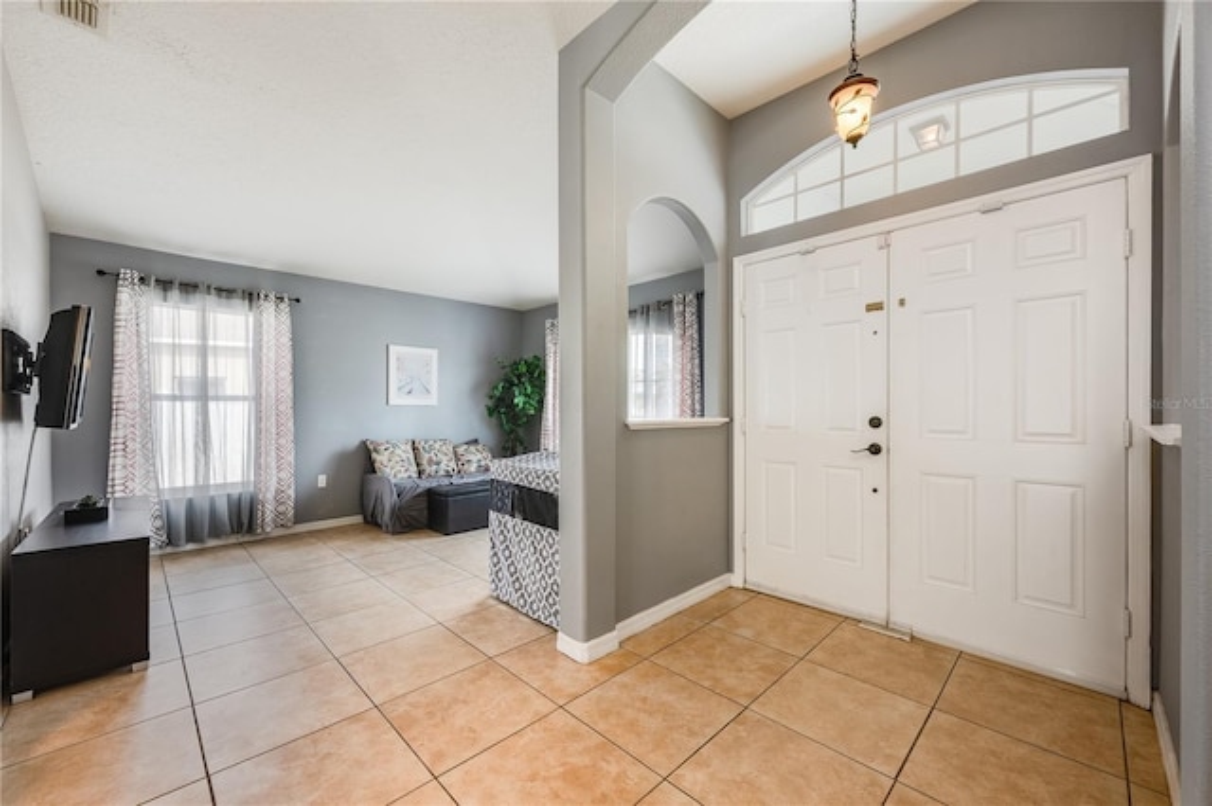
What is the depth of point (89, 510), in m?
2.49
